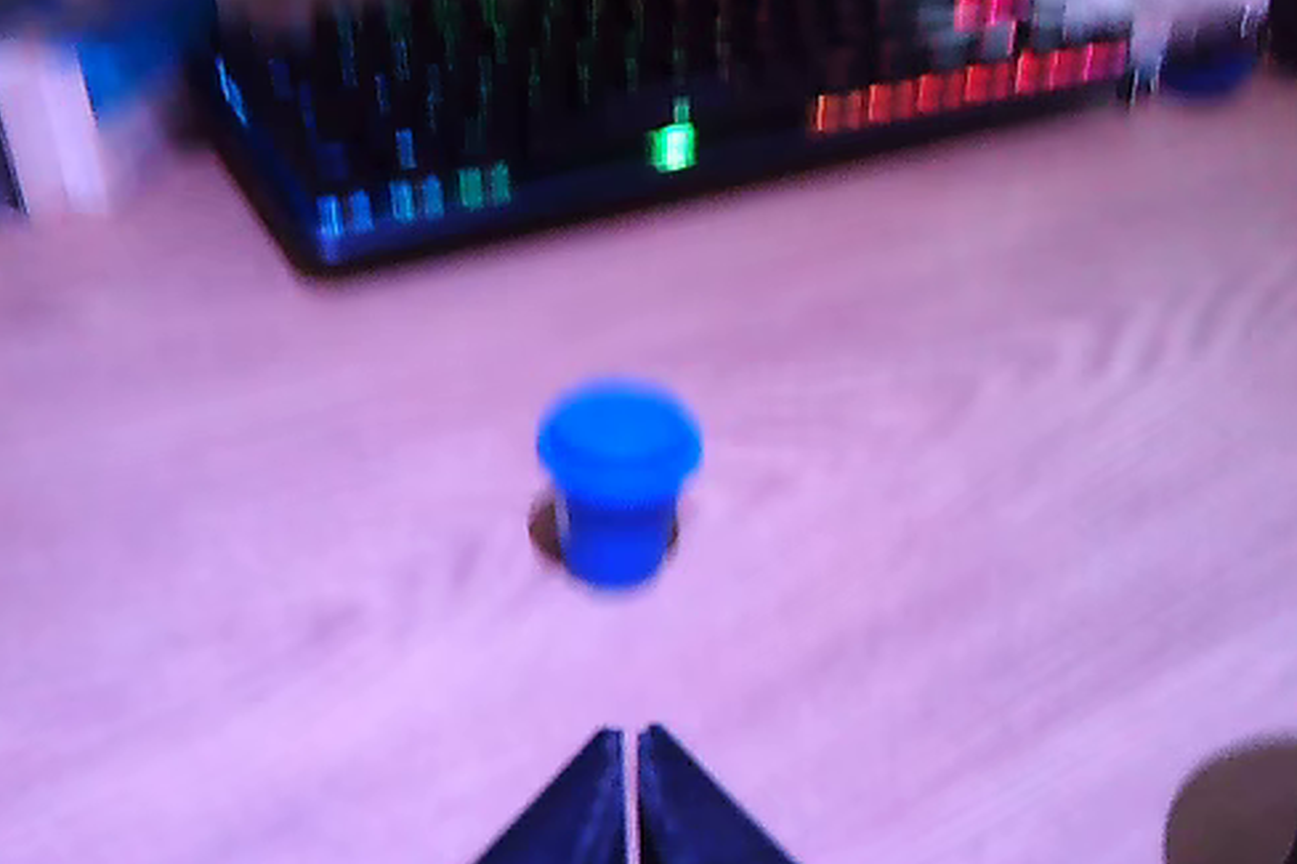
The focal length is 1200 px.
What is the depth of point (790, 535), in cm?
29.9
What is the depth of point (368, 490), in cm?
30.7
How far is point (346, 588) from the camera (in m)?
0.280
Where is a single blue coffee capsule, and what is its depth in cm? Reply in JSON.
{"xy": [617, 477], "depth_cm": 25.2}
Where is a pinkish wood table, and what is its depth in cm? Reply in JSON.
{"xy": [123, 599], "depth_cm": 27.6}
